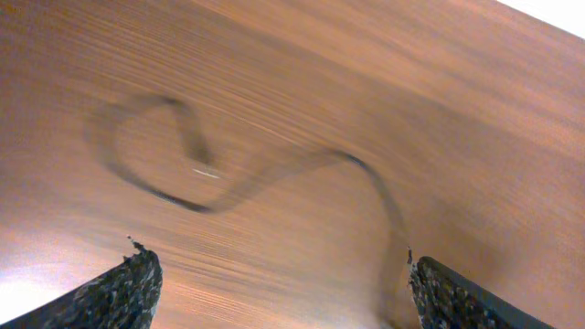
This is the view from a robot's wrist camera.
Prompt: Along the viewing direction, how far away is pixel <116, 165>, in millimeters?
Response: 303 mm

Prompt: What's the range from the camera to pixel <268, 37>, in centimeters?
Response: 32.6 cm

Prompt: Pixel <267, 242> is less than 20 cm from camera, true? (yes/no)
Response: no

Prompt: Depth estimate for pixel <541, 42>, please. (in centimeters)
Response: 36.4 cm

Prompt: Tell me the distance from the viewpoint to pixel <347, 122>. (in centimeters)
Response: 33.2 cm

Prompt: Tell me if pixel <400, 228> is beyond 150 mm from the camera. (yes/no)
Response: yes

